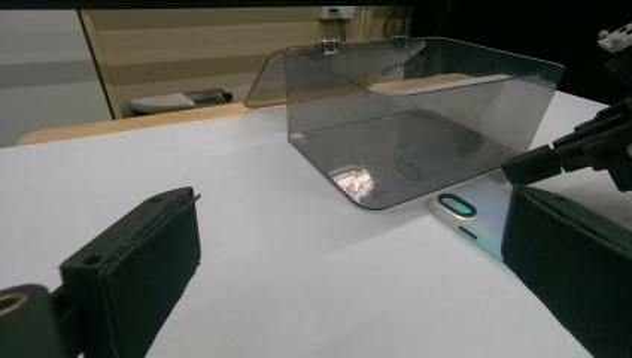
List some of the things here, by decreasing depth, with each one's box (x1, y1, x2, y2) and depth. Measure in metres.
- white teal smartphone: [429, 176, 511, 261], 0.263 m
- transparent grey plastic box: [244, 37, 563, 209], 0.219 m

